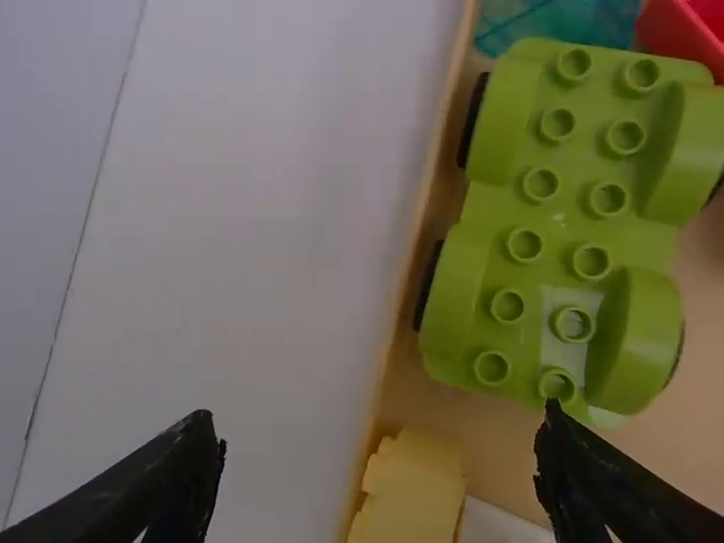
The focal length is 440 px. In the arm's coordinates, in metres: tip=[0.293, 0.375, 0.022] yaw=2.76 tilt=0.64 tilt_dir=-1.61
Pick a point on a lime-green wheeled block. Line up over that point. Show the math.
Lime-green wheeled block: at (596, 153)
Spot straight below the gripper: (409, 404)
Offset right in the image: about 0.055 m
Offset up in the image: about 0.069 m
Image right, in the arm's axes = (cos(yaw), sin(yaw)) = (cos(2.76), sin(2.76)) = (-0.928, 0.372)
Image up, in the arm's axes = (-sin(yaw), cos(yaw)) = (-0.372, -0.928)
Move = offset right * image right + offset up * image up = 0.055 * (-0.928, 0.372) + 0.069 * (-0.372, -0.928) = (-0.077, -0.044) m
Goal = tip + move = (0.293, 0.375) + (-0.077, -0.044) = (0.216, 0.331) m
Distance to move = sqrt((-0.077)^2 + (-0.044)^2) = 0.089 m
Lined up before the move (within 0.02 m)? 0.089 >= 0.02, so no
